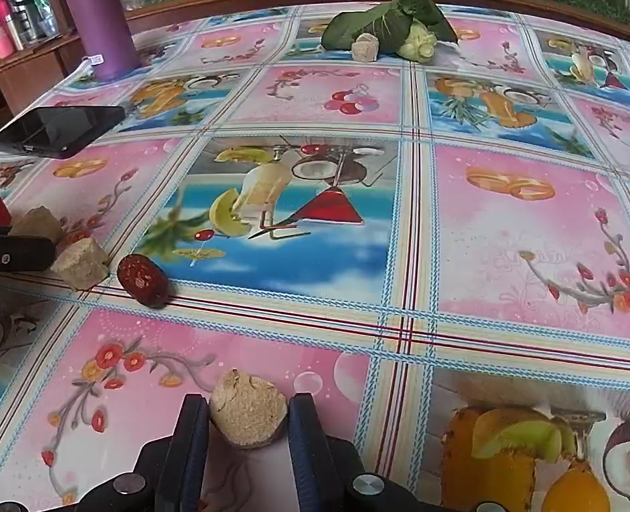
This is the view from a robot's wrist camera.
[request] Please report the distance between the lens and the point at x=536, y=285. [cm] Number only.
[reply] 15.9
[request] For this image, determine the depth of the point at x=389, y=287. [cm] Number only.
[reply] 16.3
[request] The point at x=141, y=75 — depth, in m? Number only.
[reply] 0.420
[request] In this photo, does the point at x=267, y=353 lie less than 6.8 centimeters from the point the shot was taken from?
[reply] No.
